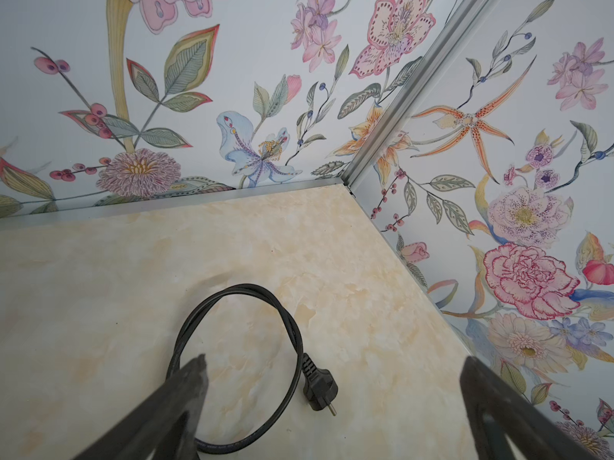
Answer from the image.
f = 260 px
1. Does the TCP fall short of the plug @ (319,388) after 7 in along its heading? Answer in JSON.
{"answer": false}
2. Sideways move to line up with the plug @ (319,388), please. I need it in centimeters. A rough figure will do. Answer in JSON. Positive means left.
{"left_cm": 2}
